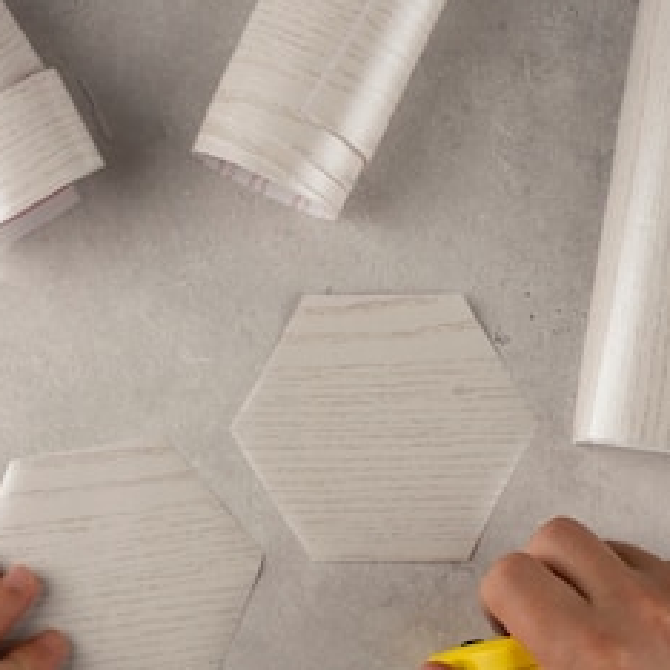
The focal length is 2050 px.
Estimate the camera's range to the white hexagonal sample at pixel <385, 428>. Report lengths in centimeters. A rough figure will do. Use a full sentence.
The camera is separated from the white hexagonal sample at pixel <385, 428> by 72 cm.
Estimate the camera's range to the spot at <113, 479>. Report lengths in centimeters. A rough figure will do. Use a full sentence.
The camera is separated from the spot at <113, 479> by 72 cm.
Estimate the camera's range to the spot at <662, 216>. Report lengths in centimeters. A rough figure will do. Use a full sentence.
The camera is separated from the spot at <662, 216> by 67 cm.
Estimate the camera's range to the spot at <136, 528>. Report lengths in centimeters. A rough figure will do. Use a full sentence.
The camera is separated from the spot at <136, 528> by 72 cm.
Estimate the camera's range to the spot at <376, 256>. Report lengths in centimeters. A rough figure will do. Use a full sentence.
The camera is separated from the spot at <376, 256> by 73 cm.
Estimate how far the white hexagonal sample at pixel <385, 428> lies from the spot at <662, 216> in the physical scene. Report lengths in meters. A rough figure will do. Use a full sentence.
The spot at <662, 216> and the white hexagonal sample at pixel <385, 428> are 0.12 m apart.
